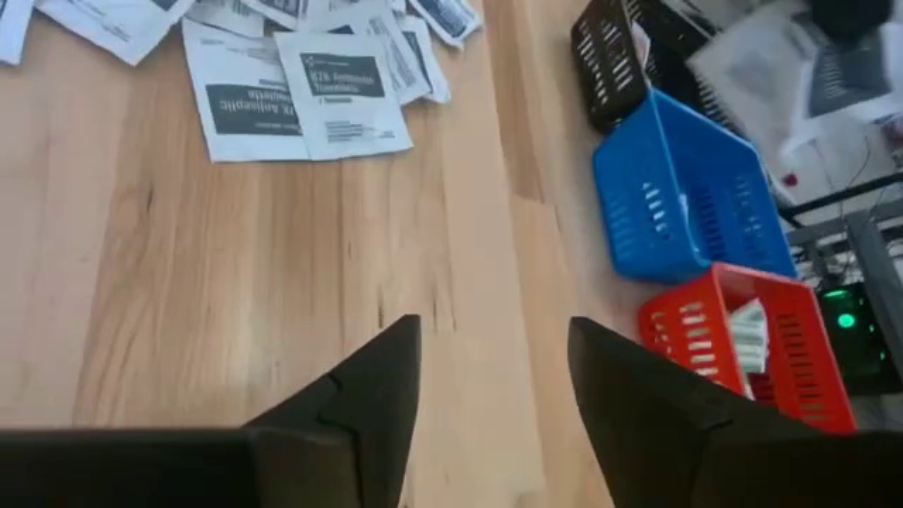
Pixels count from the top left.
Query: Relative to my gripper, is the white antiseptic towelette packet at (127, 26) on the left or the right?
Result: left
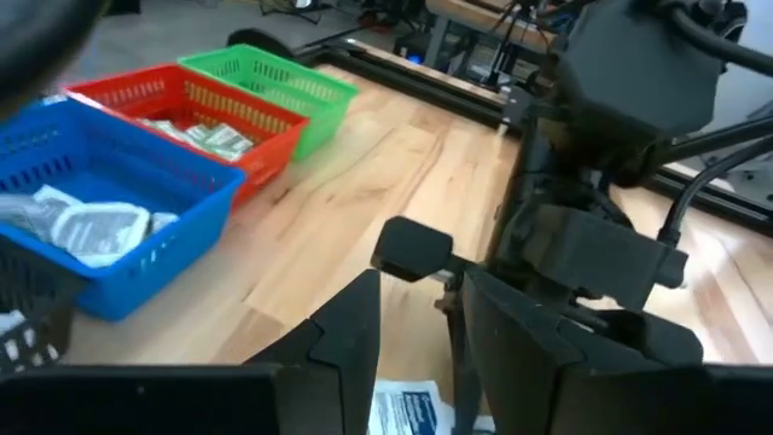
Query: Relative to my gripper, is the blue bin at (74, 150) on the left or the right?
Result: left
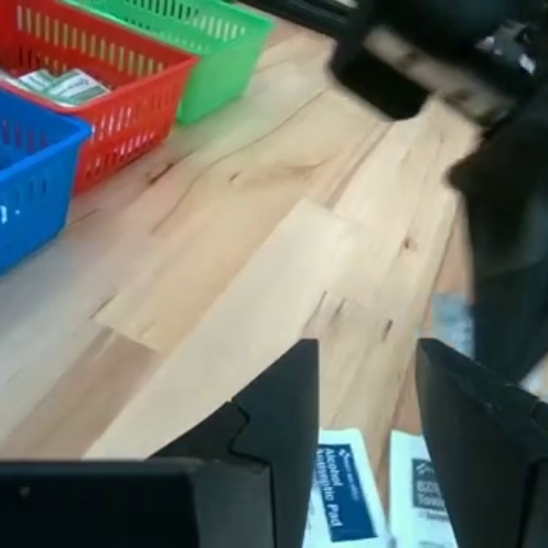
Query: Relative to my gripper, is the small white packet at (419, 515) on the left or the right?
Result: right
